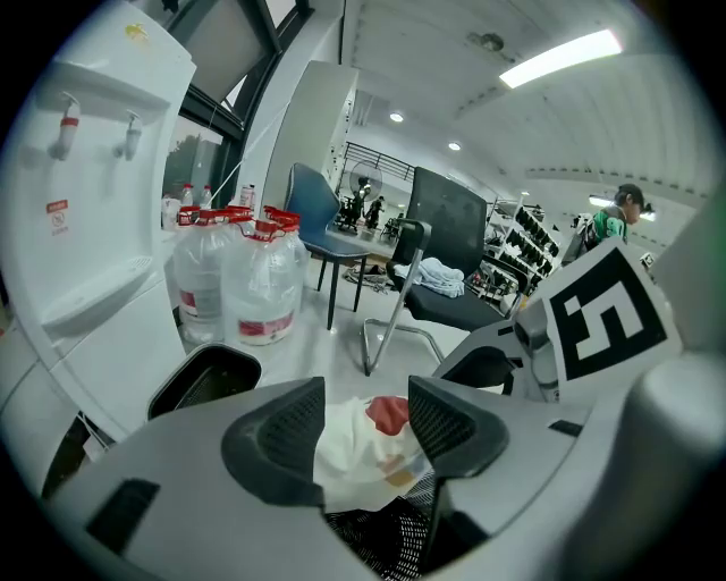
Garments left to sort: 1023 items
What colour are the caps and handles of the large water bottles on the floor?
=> The caps and handles of the large water bottles are red.
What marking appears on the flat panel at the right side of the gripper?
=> A black-and-white square marker pattern
Assess if the cloth at (354, 451) is at a larger distance from the camera than the point at (429, 440). (Y/N)
=> Y.
More than 15 in between the camera and the point at (478, 218)? (Y/N)
=> Y.
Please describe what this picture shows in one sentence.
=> A gripper holds a piece of fabric above a mesh container in an indoor room with a water dispenser, large water bottles, chairs and a person in the background.
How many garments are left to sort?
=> There are 1023 items left to sort.
